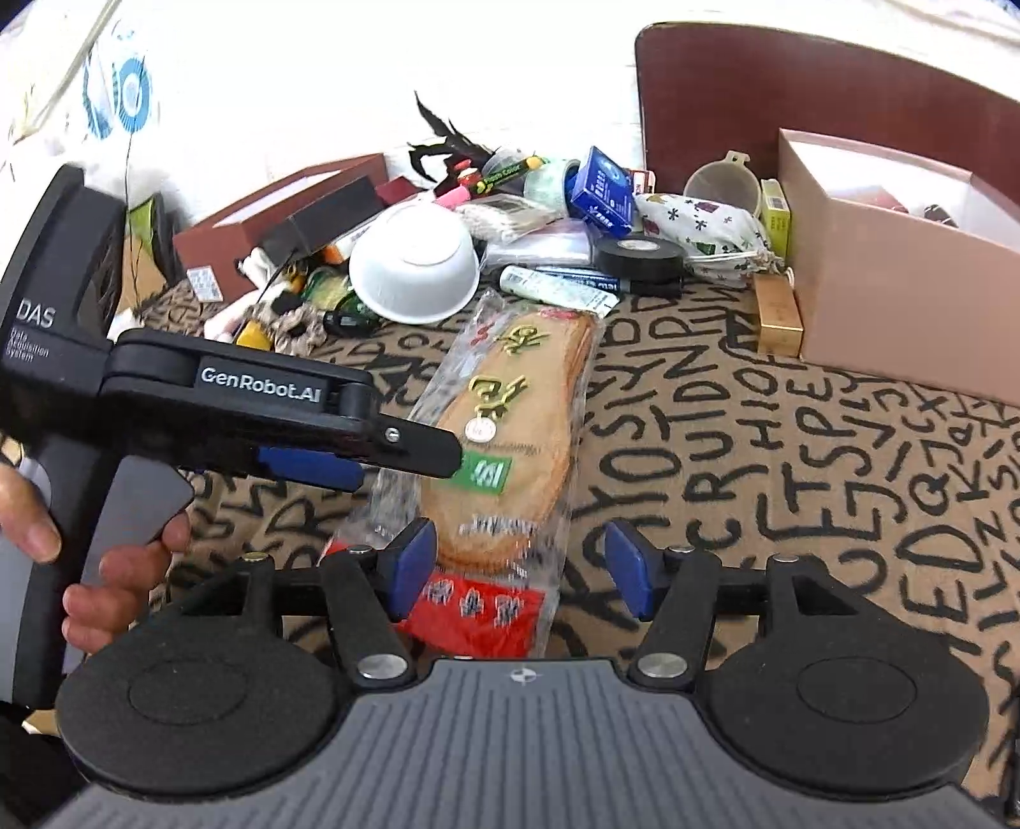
1. I'm wondering whether the upturned white bowl @ (x=414, y=267) is less wide than 0.08 m.
no
2. Not the pixel distance, the real one: how far is the upturned white bowl @ (x=414, y=267) from the small gold box @ (x=778, y=312) in m? Digits only.
0.271
3. I need to know which of the pink open box @ (x=892, y=286) and the upturned white bowl @ (x=414, y=267) is farther from the camera.
upturned white bowl
4. Given the black tape roll @ (x=641, y=257) and the small gold box @ (x=778, y=312), return the one farther from the camera.
black tape roll
